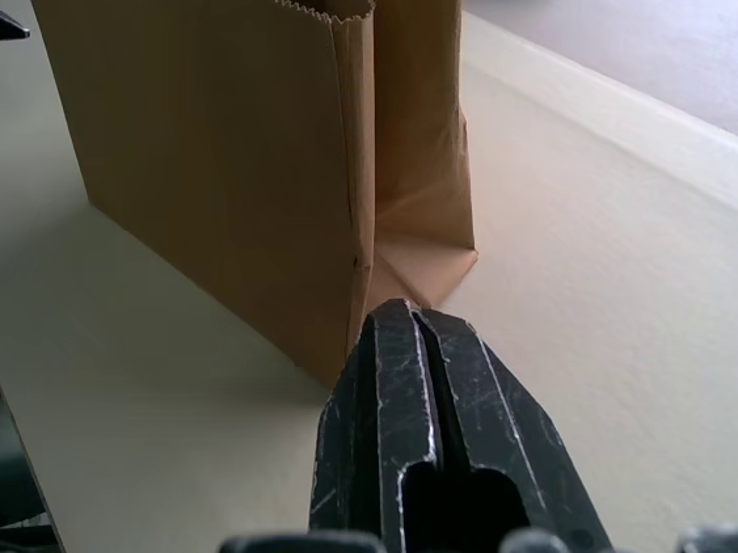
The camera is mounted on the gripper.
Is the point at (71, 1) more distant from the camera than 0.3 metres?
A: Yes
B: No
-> B
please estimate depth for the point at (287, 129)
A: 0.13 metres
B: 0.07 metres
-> A
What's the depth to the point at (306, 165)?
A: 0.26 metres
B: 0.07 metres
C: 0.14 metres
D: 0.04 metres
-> C
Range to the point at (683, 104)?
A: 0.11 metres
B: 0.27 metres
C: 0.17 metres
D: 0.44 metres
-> B
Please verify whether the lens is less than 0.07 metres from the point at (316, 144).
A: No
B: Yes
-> A
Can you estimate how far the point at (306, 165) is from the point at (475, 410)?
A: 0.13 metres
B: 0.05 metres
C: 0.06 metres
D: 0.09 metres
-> D
